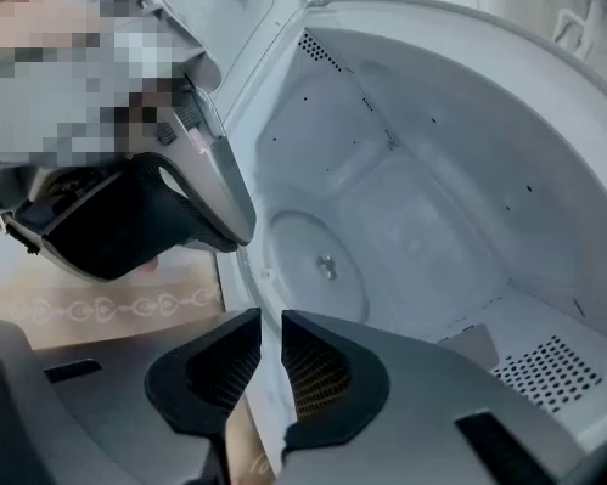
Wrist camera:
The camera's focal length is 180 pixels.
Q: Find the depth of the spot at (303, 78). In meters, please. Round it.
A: 0.14
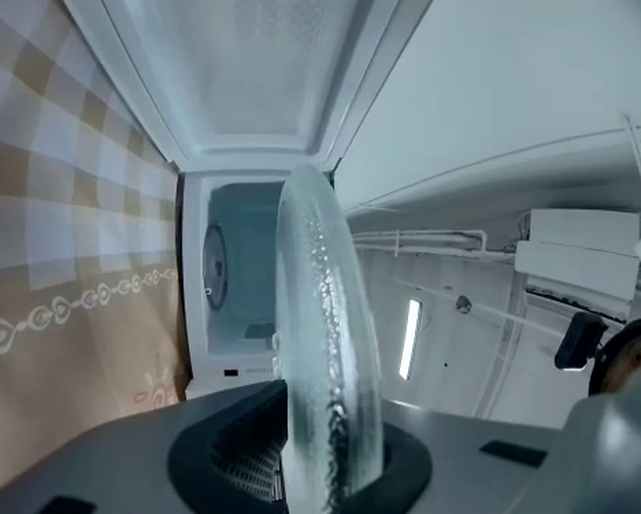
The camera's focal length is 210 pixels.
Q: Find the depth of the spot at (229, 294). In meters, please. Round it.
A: 0.48
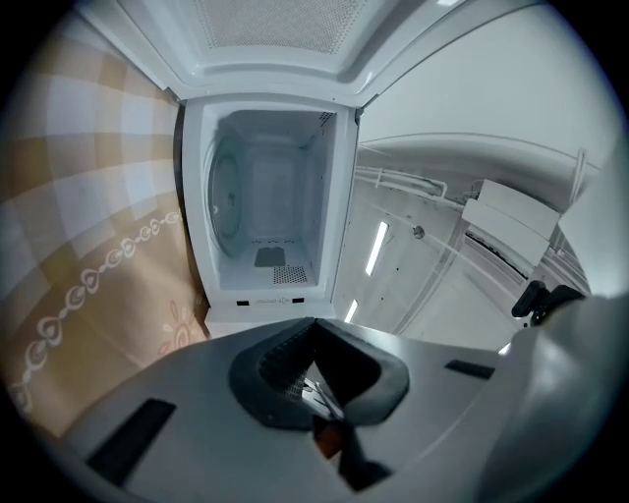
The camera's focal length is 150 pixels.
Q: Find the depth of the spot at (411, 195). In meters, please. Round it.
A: 2.67
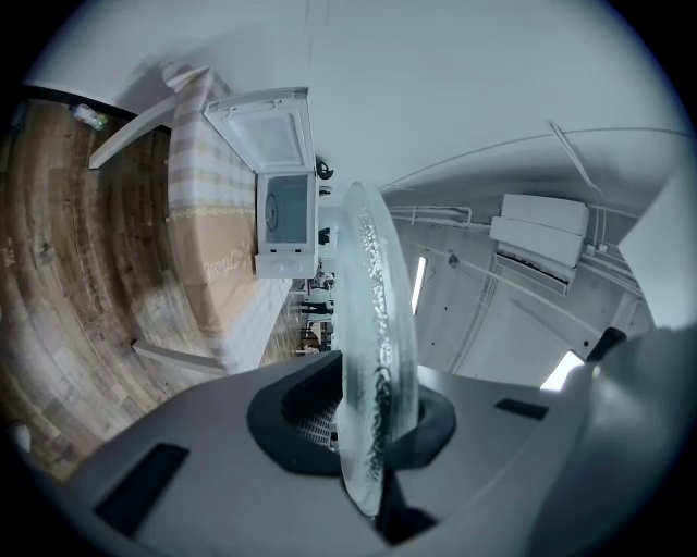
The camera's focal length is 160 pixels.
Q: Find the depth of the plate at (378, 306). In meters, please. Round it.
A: 0.08
